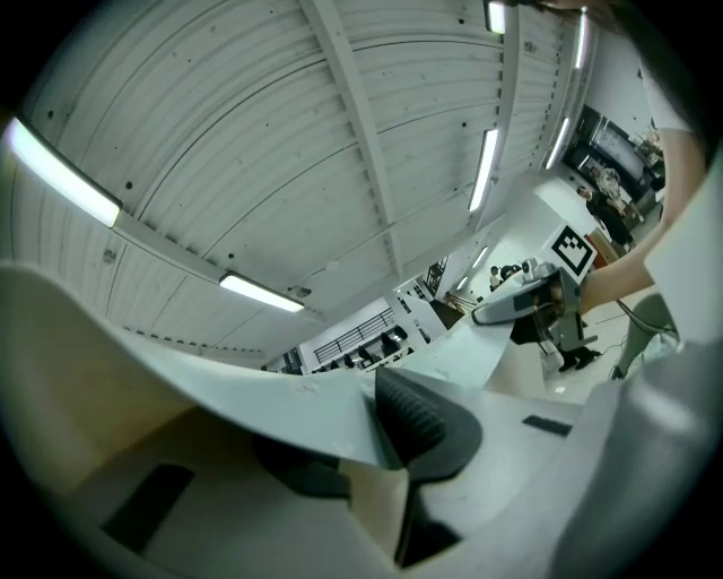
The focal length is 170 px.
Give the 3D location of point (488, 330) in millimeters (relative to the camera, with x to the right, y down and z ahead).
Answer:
(164, 56, 187)

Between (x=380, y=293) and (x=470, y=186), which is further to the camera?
(x=380, y=293)

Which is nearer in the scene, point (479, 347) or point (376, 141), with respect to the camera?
point (479, 347)

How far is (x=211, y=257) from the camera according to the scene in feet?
4.571

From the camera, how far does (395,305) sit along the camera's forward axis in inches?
134.80

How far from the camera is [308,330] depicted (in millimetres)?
3772

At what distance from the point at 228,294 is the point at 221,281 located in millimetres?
828

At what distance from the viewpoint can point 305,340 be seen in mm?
3848

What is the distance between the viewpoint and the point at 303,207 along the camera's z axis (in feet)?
5.015

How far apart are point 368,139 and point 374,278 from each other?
8.426ft

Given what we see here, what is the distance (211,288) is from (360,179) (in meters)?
2.142

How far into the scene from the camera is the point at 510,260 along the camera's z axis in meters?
3.924

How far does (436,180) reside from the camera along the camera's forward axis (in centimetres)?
195.5

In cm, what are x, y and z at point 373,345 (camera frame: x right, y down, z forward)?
(19.7, 100.5, 284.5)

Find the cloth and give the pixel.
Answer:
(260,396)

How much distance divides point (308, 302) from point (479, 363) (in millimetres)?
3066

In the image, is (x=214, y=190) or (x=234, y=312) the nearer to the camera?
(x=214, y=190)

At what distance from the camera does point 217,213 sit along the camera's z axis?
1126 millimetres
